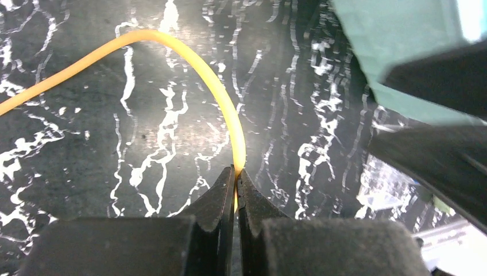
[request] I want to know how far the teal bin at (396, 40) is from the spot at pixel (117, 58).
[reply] ~27.0 cm
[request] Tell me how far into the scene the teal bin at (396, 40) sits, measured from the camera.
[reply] ~24.5 cm
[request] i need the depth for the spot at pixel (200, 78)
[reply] ~25.9 cm
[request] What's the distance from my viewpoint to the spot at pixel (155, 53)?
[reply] ~23.4 cm
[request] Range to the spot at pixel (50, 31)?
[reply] ~19.9 cm
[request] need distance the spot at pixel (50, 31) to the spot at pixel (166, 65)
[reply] ~9.3 cm
